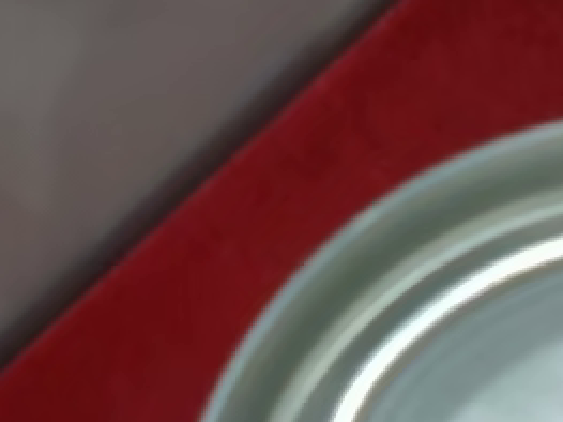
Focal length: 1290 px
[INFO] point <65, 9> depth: 23.0 centimetres
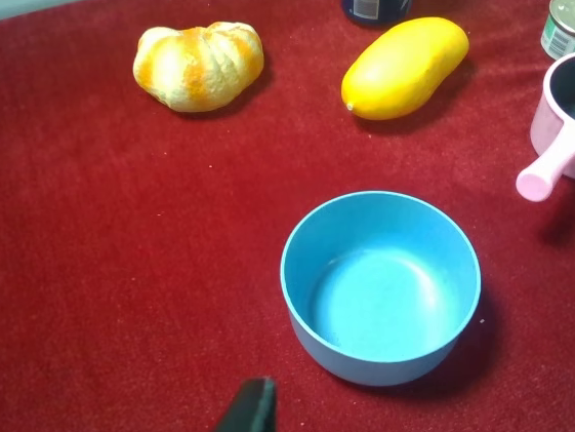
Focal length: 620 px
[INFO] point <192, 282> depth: 41.0 centimetres
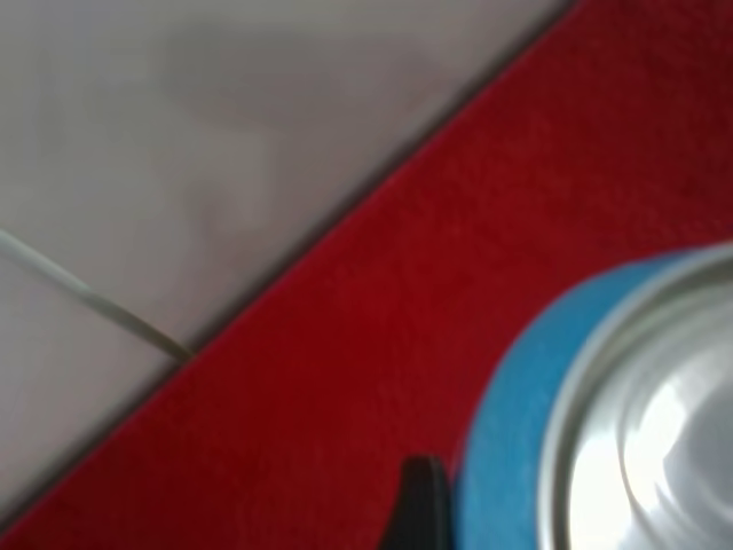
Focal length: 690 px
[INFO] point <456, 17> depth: 26.2 centimetres
